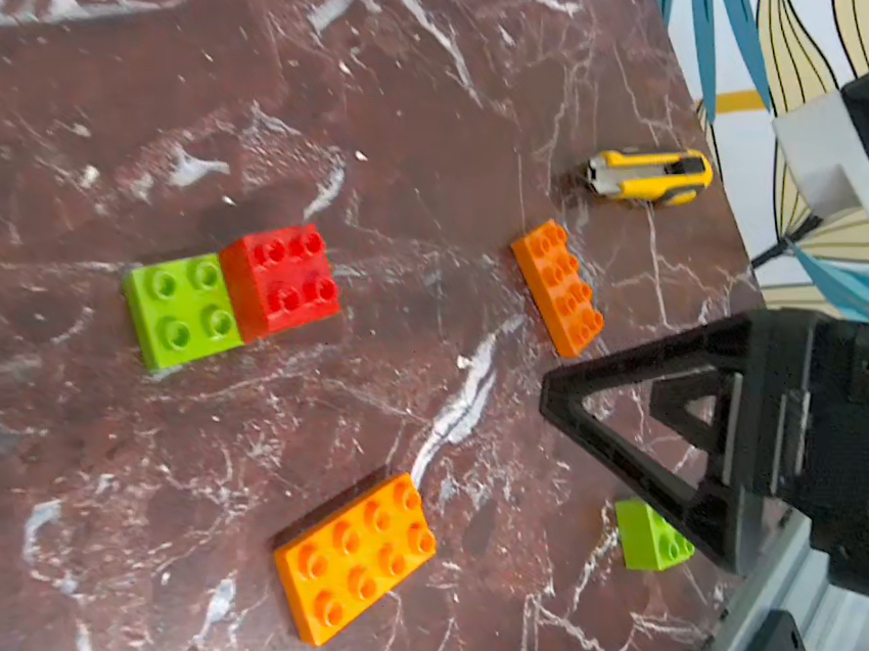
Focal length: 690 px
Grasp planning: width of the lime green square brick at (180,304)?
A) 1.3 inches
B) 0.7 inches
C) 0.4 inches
A
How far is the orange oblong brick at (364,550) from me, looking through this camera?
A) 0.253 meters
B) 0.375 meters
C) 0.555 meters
A
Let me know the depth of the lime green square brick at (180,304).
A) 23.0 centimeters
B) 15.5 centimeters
A
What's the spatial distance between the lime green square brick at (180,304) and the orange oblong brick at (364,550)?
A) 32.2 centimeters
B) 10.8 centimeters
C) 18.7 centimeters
B
